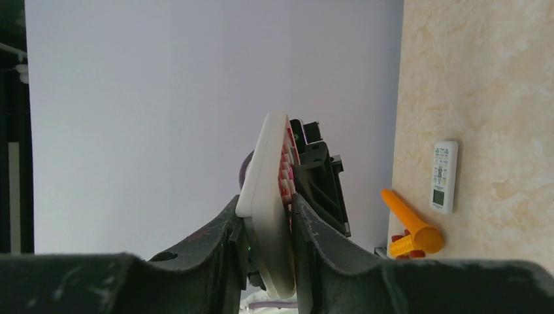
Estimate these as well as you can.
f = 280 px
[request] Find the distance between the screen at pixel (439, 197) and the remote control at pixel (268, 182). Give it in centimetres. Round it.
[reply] 49
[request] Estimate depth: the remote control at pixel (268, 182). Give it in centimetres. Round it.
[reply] 13
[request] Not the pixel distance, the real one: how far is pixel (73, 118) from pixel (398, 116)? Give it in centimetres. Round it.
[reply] 82
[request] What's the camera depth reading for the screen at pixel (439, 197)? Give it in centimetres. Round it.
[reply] 52
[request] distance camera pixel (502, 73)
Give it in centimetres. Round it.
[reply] 42
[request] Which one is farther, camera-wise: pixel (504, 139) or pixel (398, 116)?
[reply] pixel (398, 116)
